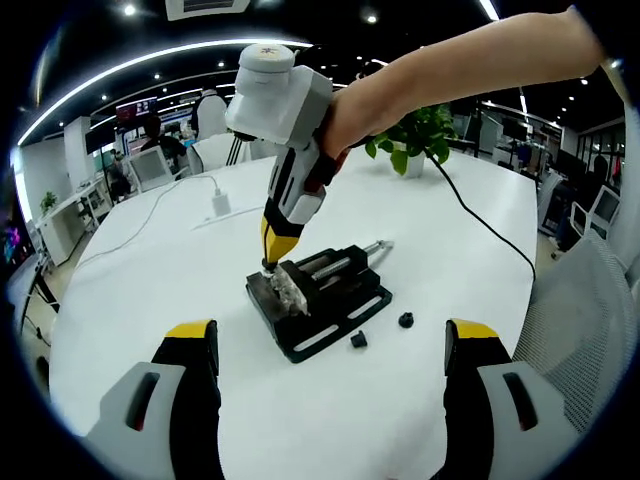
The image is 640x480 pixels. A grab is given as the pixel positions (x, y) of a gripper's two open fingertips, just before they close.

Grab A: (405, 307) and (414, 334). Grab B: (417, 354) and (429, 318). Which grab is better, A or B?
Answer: A

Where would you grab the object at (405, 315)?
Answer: [[402, 310], [409, 332]]

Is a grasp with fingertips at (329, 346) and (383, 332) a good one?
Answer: Yes

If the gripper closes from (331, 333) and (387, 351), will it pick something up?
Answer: No

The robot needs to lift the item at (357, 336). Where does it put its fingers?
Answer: [[334, 356], [378, 327]]

